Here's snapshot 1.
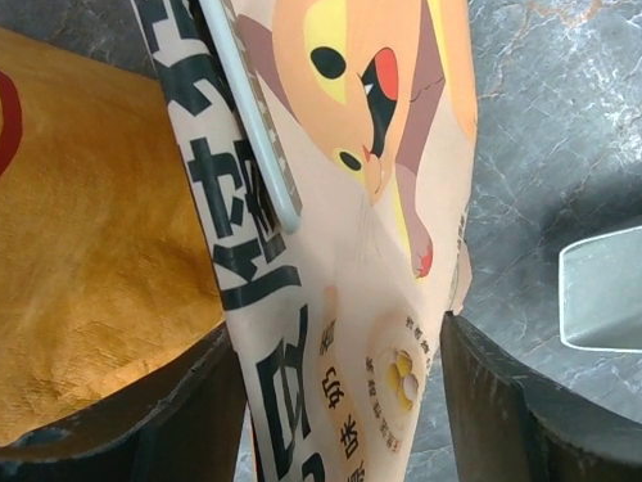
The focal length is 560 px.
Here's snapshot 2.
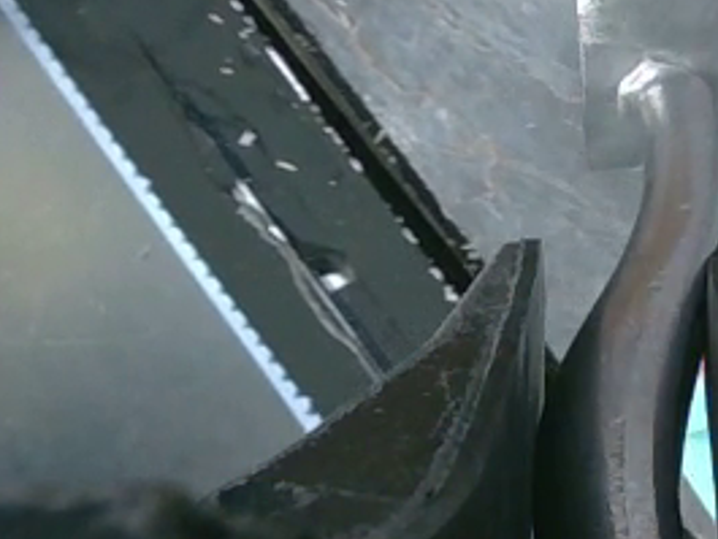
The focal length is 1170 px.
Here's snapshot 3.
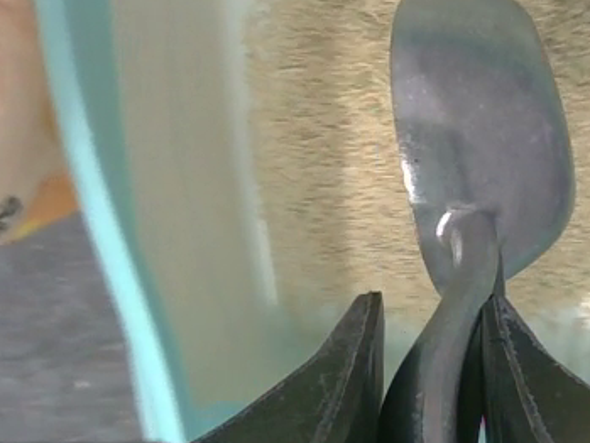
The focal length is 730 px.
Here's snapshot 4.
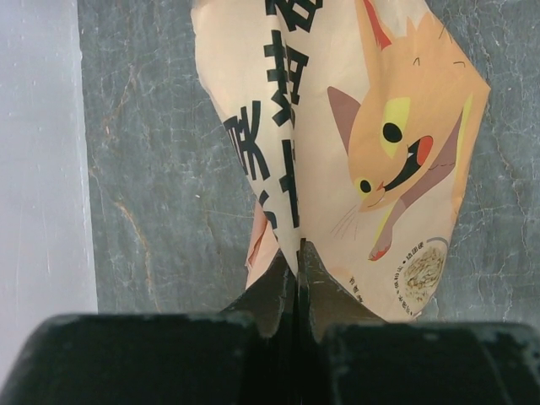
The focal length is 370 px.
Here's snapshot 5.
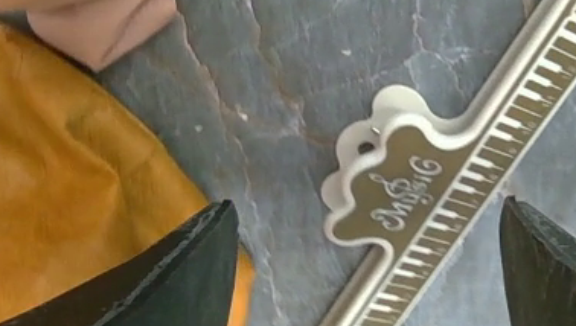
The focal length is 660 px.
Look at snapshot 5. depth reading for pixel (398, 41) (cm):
17.9
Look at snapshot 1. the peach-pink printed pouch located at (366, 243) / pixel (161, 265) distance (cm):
12.7
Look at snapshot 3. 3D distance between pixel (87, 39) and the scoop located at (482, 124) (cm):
19.0
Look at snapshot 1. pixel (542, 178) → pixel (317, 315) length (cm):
18.3
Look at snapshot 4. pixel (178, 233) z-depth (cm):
41.8
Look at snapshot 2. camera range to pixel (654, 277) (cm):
13.3
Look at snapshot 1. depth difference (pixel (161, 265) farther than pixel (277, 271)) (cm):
14.1
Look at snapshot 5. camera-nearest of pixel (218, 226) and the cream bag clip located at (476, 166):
pixel (218, 226)
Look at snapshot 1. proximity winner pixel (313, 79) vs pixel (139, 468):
pixel (139, 468)
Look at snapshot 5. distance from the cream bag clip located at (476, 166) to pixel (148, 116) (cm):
9.8
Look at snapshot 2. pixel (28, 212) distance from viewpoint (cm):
70.6
